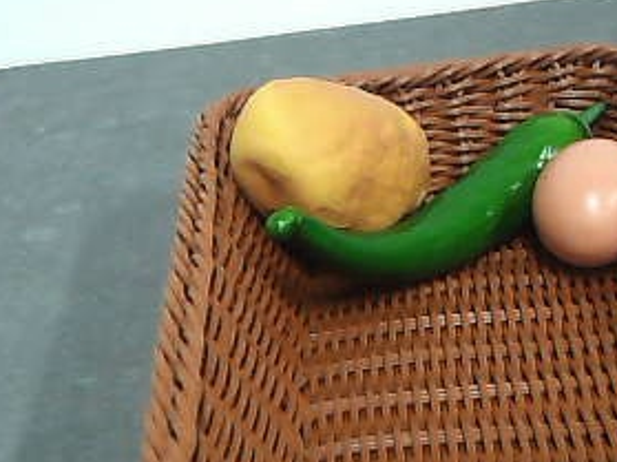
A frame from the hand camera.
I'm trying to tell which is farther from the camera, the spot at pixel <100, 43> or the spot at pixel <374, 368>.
spot at pixel <100, 43>
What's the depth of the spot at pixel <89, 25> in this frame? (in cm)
70.0
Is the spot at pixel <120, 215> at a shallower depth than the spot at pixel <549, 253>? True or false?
false
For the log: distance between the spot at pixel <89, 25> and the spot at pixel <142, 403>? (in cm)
41.1
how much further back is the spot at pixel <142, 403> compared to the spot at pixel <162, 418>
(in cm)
11.0
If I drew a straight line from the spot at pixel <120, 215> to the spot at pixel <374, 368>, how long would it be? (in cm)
19.6
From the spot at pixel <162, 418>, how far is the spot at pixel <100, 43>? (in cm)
50.8
